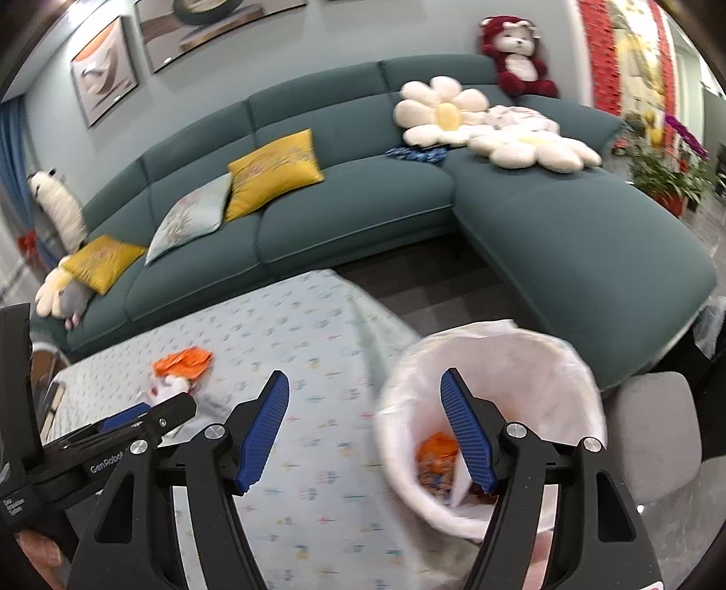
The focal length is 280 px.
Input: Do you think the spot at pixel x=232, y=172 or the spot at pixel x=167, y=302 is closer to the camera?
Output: the spot at pixel x=167, y=302
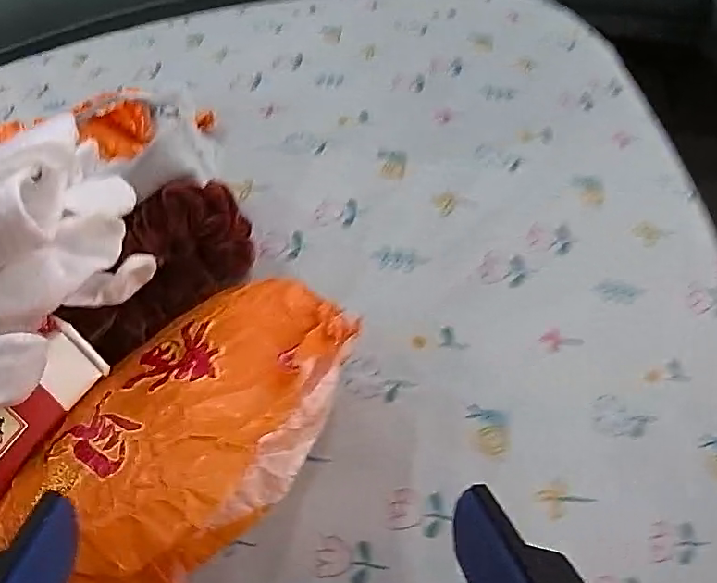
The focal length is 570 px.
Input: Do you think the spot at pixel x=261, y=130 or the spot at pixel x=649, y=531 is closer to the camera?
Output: the spot at pixel x=649, y=531
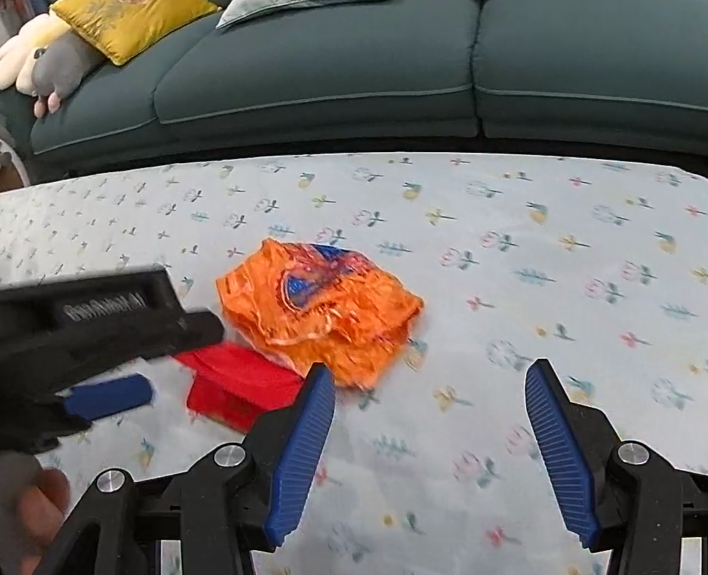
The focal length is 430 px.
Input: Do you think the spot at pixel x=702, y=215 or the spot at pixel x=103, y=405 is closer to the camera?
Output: the spot at pixel x=103, y=405
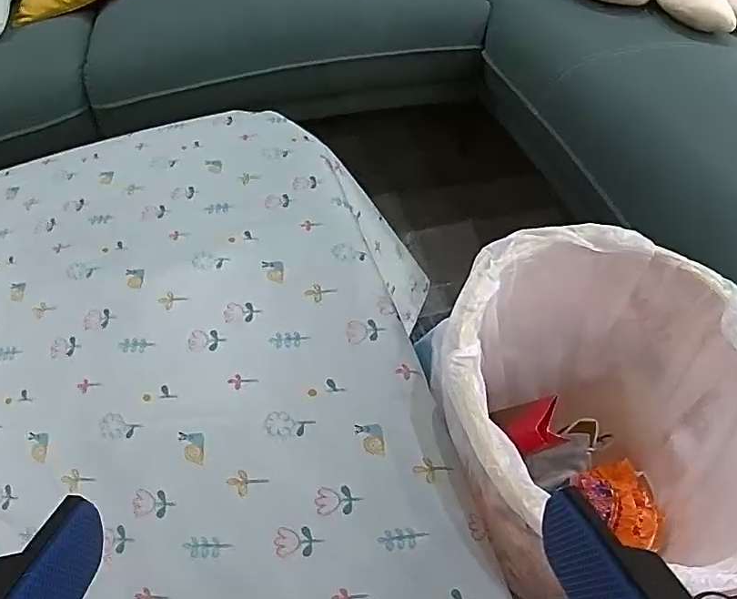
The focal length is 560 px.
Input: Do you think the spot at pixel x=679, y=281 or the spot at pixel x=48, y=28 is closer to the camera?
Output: the spot at pixel x=679, y=281
